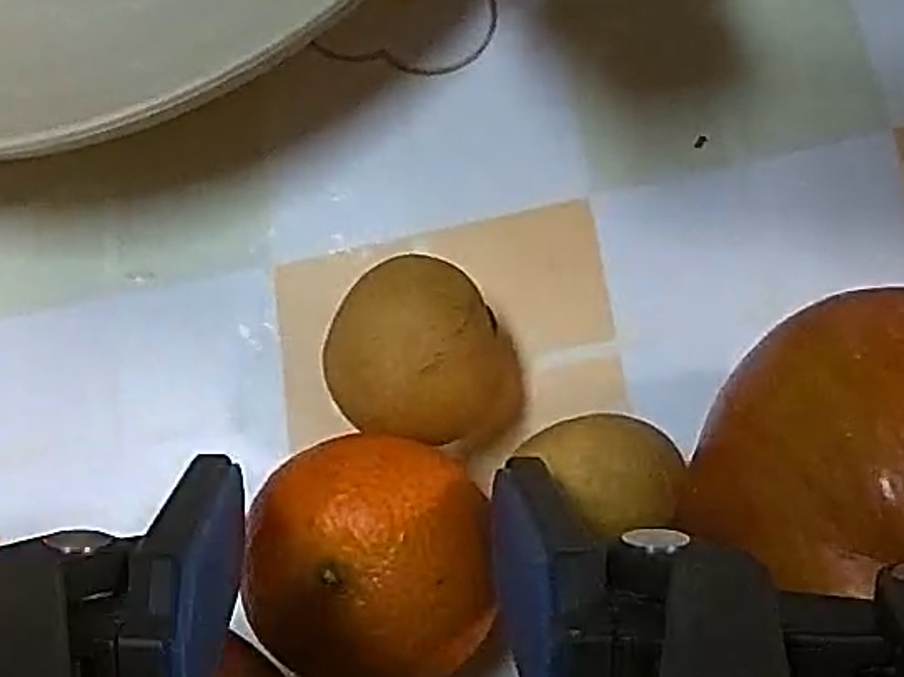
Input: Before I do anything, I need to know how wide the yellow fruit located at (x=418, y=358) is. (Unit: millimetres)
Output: 26 millimetres
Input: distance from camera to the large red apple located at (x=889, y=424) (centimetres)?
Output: 13.4 centimetres
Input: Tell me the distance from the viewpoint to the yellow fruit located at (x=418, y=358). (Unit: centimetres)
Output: 17.9 centimetres
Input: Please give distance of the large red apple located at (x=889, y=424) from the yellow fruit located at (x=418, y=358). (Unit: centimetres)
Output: 7.0 centimetres
